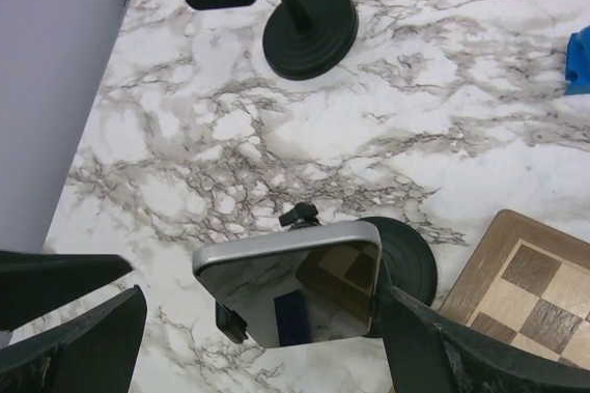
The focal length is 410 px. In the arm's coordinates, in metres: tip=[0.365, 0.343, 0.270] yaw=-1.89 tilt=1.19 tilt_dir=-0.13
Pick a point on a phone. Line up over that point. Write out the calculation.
Phone: at (290, 285)
Going straight down, the gripper lands at: (324, 315)
Error right in the image ~ -0.002 m
Error up in the image ~ 0.010 m
Image right, in the arm's axes = (cos(yaw), sin(yaw)) = (cos(-1.89), sin(-1.89)) = (-0.314, -0.949)
Image up, in the arm's axes = (-sin(yaw), cos(yaw)) = (0.949, -0.314)
Move = error right * image right + error up * image up = -0.002 * (-0.314, -0.949) + 0.010 * (0.949, -0.314) = (0.010, -0.001) m
Goal = tip + move = (0.365, 0.343) + (0.010, -0.001) = (0.375, 0.342) m
Distance to move = sqrt(0.010**2 + (-0.001)**2) = 0.010 m
Already lined up (within 0.02 m)? 0.010 < 0.02, so yes
